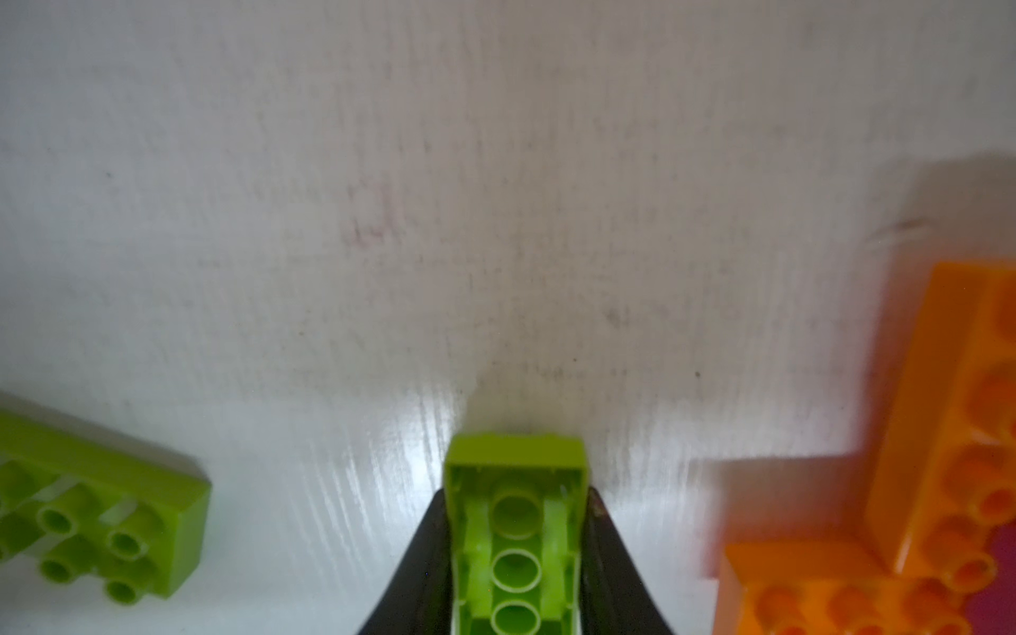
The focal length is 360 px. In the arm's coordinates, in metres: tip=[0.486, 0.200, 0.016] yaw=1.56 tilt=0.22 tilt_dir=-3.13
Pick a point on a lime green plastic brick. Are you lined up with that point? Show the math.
Lime green plastic brick: pixel (514, 550)
Going straight down, the gripper lands at: (519, 513)
Error right in the picture: about -0.001 m
Error up in the picture: about 0.002 m
Picture right, in the arm's axes = (cos(yaw), sin(yaw)) = (cos(1.56), sin(1.56)) = (0.011, 1.000)
Picture up, in the arm's axes = (-sin(yaw), cos(yaw)) = (-1.000, 0.011)
Move = error right * picture right + error up * picture up = -0.001 * (0.011, 1.000) + 0.002 * (-1.000, 0.011) = (-0.002, -0.001) m
Goal = tip + move = (0.486, 0.200) + (-0.002, -0.001) = (0.484, 0.199) m
Length of the move = sqrt((-0.002)^2 + (-0.001)^2) = 0.002 m
Lined up (within 0.02 m)? 0.002 < 0.02, so yes
